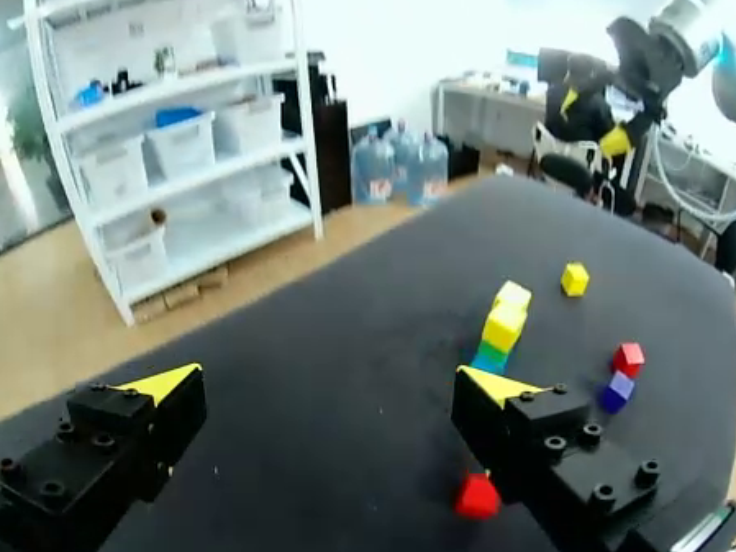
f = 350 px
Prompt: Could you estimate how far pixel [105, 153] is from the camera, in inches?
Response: 36.7in

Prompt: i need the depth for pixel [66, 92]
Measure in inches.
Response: 37.3in

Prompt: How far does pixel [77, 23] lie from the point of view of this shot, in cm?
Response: 80.0cm

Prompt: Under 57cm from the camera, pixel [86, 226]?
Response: no

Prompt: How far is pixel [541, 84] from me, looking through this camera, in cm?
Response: 208.8cm

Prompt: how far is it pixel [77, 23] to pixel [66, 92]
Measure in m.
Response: 0.344m

